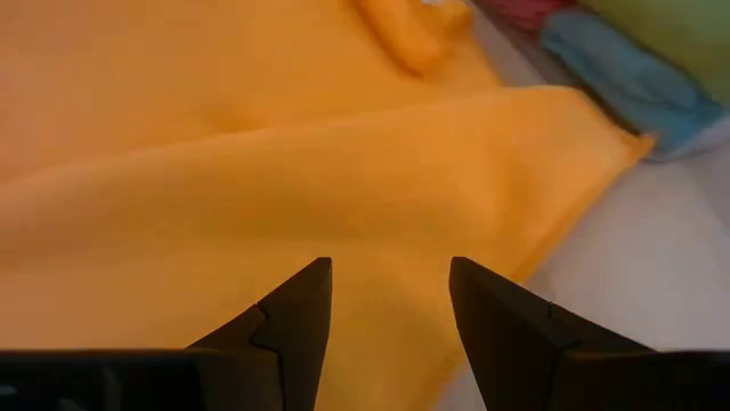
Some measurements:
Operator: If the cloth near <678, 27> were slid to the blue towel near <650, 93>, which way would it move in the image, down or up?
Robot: down
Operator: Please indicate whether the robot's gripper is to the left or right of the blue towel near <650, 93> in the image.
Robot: left
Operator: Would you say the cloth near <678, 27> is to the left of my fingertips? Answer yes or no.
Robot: no
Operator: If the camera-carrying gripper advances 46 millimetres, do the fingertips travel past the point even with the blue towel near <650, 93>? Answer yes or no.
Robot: no
